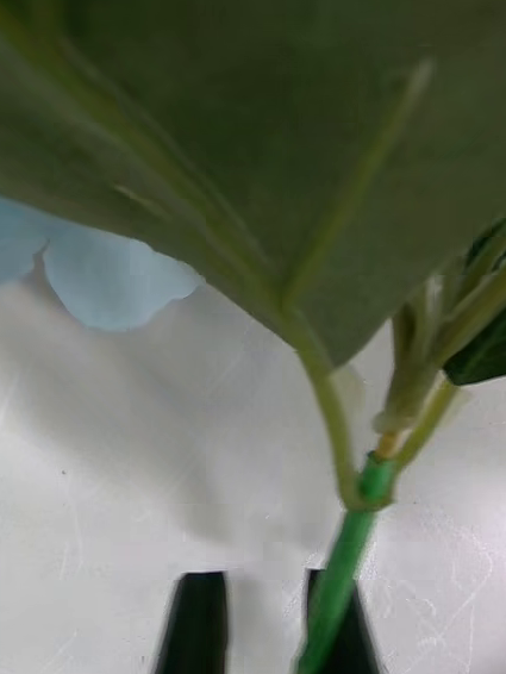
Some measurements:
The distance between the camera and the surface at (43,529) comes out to 12.0 centimetres.
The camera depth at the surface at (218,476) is 11.2 centimetres.
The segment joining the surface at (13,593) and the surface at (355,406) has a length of 10.6 centimetres.
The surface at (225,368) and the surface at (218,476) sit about 2.7 centimetres from each other.
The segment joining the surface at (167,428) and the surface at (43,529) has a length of 4.5 centimetres.
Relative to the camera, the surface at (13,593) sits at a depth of 12.5 centimetres.
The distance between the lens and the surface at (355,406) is 9.8 centimetres.
